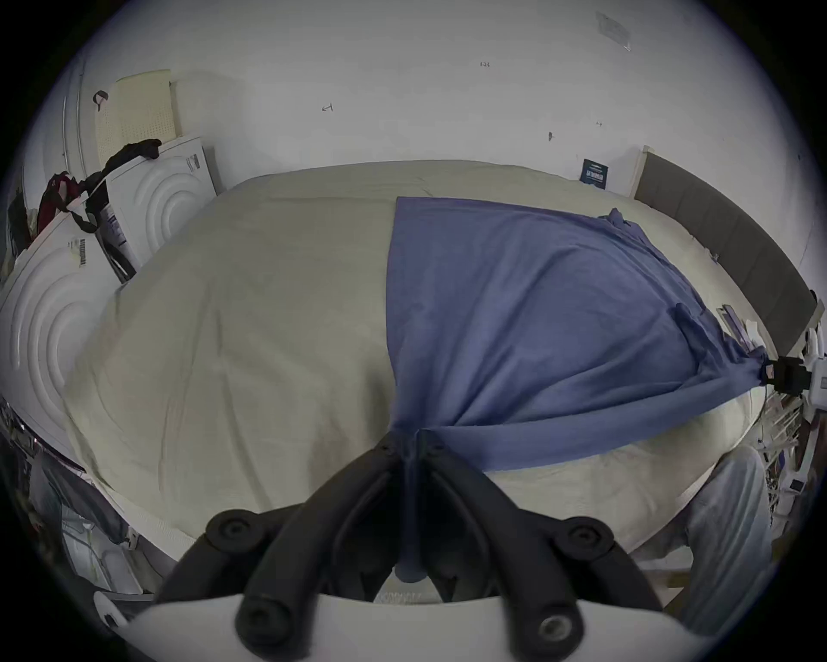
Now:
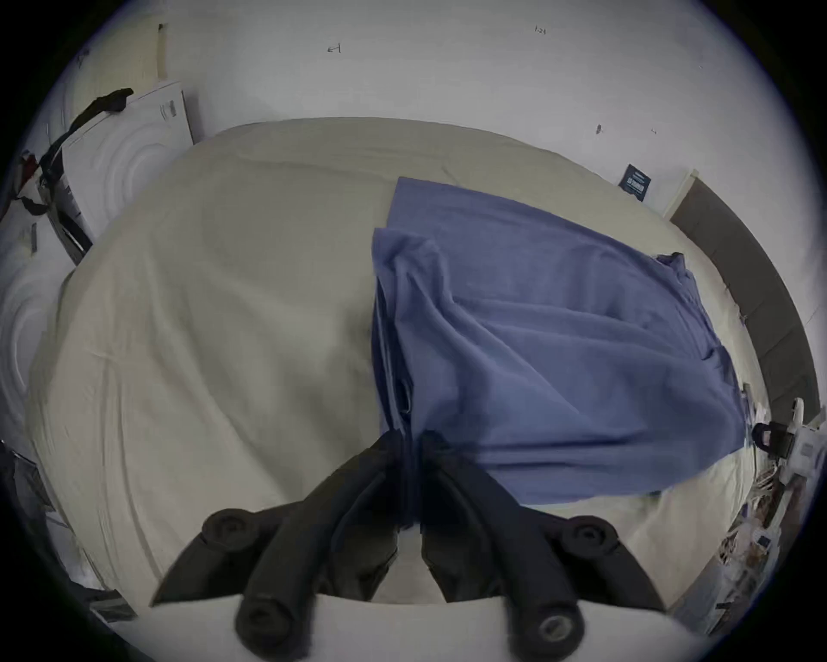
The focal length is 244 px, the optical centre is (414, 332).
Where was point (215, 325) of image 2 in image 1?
[306, 268]
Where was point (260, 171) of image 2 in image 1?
[301, 203]
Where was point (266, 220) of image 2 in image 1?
[322, 226]
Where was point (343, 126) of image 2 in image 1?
[347, 171]
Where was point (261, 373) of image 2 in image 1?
[341, 279]
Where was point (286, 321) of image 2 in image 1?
[351, 260]
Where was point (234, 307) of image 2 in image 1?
[317, 260]
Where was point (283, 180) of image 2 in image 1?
[322, 207]
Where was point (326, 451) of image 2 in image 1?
[381, 299]
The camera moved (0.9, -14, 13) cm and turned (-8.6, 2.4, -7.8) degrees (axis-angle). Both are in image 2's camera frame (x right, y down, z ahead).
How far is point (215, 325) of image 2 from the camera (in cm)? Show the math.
Same point in image 1: (306, 268)
Lens distortion: too large to triangulate
Estimated depth ≈ 14.2 cm
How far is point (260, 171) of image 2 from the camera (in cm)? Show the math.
Same point in image 1: (301, 203)
Lens distortion: too large to triangulate
Estimated depth ≈ 27.0 cm
